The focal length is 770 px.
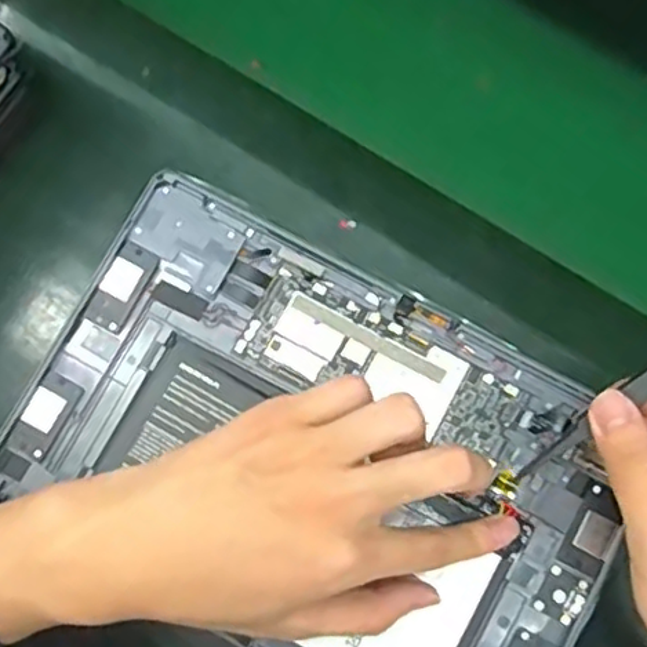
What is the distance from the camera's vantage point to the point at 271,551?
26.2 cm

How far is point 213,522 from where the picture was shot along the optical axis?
26.5 centimetres

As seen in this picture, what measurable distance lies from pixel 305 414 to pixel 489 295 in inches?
7.24

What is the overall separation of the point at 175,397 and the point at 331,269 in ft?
0.293

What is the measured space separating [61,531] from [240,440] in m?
0.071

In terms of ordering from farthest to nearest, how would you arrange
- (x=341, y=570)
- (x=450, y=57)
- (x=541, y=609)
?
(x=450, y=57) > (x=541, y=609) > (x=341, y=570)

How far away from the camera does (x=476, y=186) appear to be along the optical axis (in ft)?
1.602

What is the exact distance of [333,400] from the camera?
282mm

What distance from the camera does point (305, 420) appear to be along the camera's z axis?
0.280m

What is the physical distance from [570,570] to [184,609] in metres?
0.162

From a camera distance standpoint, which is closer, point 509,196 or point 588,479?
point 588,479

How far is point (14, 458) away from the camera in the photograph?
1.083ft

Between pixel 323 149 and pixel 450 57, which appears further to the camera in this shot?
pixel 450 57

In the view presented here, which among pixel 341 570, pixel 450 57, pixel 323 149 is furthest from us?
pixel 450 57

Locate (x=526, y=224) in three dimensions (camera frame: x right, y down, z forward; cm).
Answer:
(12.5, -6.0, 48.5)

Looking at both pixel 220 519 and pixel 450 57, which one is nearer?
pixel 220 519

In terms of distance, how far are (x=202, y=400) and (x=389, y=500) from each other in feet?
0.349

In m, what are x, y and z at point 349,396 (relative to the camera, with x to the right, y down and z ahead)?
(0.010, 0.027, 0.282)

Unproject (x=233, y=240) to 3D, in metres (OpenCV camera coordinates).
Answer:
(-0.040, -0.037, 0.352)

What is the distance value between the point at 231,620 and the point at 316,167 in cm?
26.5

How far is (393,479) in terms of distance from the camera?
26.6cm

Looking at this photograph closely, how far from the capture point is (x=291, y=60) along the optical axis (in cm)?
47.6

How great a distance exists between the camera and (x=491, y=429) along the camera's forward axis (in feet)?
1.086
